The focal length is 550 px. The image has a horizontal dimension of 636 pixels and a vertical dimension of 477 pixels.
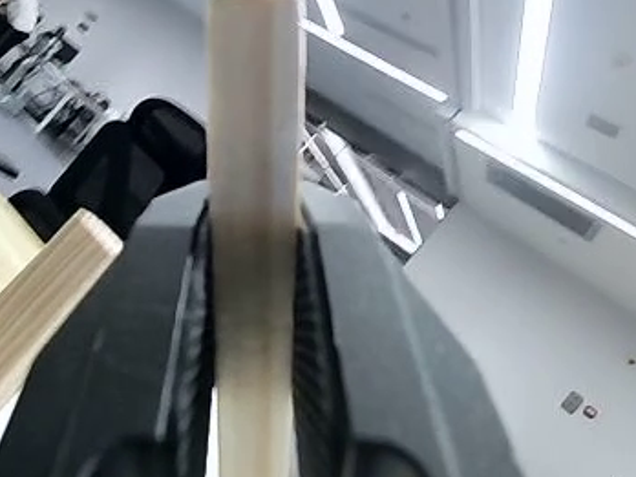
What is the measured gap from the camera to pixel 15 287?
250 millimetres

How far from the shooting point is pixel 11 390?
0.24m

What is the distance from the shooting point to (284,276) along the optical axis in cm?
8.3

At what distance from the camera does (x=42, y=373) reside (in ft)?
0.20

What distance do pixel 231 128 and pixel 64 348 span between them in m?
0.03

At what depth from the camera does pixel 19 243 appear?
36.29 inches

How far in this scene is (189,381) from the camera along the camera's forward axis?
6.4 centimetres

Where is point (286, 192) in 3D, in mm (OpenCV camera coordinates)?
(-5, -7, 77)

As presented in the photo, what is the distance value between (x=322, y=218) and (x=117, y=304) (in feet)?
0.10

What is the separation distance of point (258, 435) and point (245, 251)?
0.03m

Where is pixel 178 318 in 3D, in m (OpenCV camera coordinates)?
(-0.017, 0.010, 0.066)

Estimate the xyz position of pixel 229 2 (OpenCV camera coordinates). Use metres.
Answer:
(-0.011, -0.030, 0.067)

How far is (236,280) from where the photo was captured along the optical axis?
0.08m

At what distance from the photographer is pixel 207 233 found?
0.262 ft

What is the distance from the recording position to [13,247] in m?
0.89
